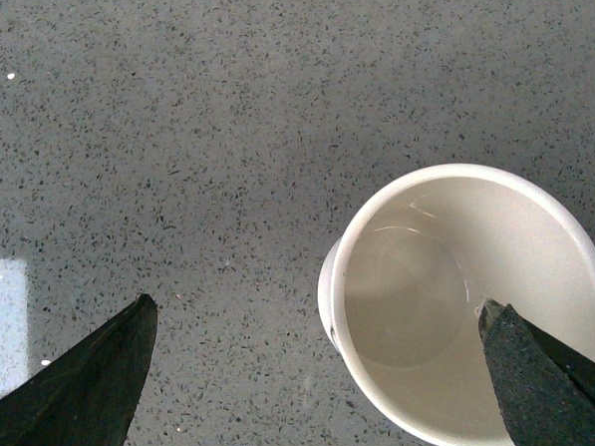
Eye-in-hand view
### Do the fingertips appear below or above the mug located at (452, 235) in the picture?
Below.

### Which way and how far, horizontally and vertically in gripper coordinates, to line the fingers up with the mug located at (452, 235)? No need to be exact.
Right 81 millimetres and down 36 millimetres.

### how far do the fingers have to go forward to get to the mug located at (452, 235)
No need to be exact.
96 millimetres.

